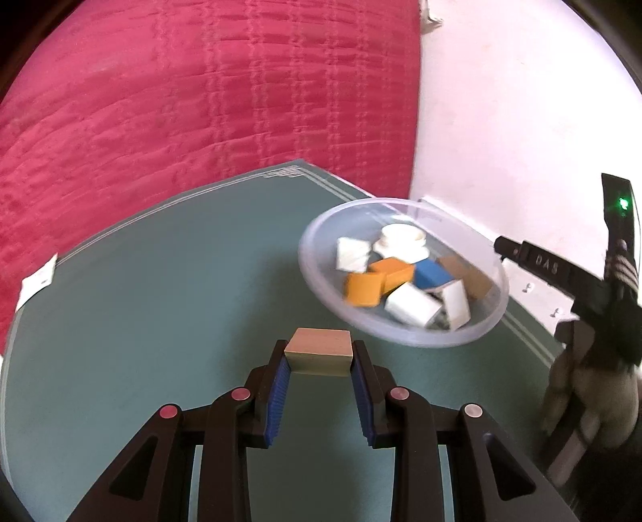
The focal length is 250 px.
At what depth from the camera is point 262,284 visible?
25.2 centimetres

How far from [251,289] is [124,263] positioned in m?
0.230

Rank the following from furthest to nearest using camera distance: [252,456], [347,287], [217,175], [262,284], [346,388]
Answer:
[217,175]
[262,284]
[347,287]
[346,388]
[252,456]

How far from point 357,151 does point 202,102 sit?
0.453m

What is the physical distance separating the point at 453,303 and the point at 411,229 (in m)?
0.111

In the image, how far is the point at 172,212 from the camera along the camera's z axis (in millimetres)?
381

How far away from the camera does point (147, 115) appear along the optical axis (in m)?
0.318

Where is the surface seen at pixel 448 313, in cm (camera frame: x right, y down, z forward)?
(11.2, 2.8, 20.0)

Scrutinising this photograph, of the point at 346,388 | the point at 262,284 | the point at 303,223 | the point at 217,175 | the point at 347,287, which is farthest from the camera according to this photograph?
the point at 217,175

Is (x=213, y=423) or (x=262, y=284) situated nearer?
(x=213, y=423)

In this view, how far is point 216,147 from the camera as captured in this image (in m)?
0.454

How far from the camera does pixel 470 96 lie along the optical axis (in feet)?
1.661

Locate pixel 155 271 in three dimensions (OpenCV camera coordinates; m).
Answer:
(-0.218, -0.014, 0.268)

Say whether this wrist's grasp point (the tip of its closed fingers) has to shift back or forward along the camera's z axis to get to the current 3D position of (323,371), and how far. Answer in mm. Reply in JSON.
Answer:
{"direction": "back", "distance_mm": 20}

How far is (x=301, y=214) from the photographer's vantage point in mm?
352

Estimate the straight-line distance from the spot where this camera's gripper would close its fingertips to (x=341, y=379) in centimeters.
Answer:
6.4

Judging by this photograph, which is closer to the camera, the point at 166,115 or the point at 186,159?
the point at 166,115

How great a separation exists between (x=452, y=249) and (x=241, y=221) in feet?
0.979

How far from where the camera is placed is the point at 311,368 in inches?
4.35

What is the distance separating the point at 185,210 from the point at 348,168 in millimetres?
484

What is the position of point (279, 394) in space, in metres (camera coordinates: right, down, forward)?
(-0.017, 0.044, 0.089)

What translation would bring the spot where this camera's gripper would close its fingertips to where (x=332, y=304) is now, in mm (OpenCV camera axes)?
(8, -18, 58)

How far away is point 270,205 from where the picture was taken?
1.233 ft

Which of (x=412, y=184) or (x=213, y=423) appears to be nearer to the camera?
(x=213, y=423)

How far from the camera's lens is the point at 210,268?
10.66 inches

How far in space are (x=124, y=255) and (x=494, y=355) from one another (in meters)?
0.498

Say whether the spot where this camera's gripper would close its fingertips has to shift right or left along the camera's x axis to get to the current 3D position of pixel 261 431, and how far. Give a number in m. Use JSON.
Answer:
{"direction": "left", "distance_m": 0.020}
